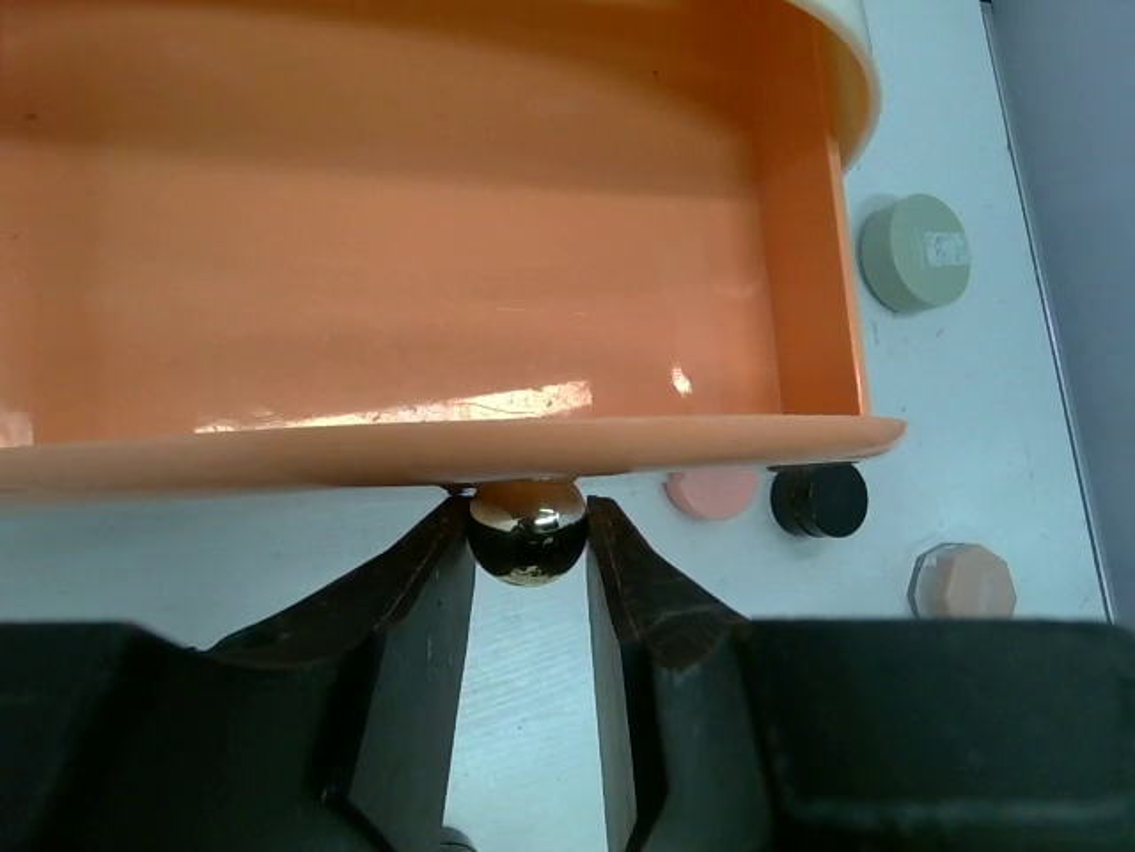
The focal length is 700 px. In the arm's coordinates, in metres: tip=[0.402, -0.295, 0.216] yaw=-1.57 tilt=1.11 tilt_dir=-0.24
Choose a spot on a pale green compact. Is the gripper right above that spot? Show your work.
Pale green compact: pixel (915, 261)
Where the gripper would land: (529, 511)
Error right in the picture ≈ 0.332 m
Error up in the picture ≈ 0.176 m
Picture right, in the arm's axes = (cos(yaw), sin(yaw)) = (cos(-1.57), sin(-1.57)) = (0.001, -1.000)
Picture up, in the arm's axes = (-sin(yaw), cos(yaw)) = (1.000, 0.001)
Move = error right × picture right + error up × picture up = 0.332 × (0.001, -1.000) + 0.176 × (1.000, 0.001) = (0.176, -0.332) m
Target = tip + move = (0.402, -0.295) + (0.176, -0.332) = (0.578, -0.627) m
Length of the move = √(0.176² + (-0.332)²) = 0.376 m
Lined up (within 0.02 m)? 0.376 ≥ 0.02, so no
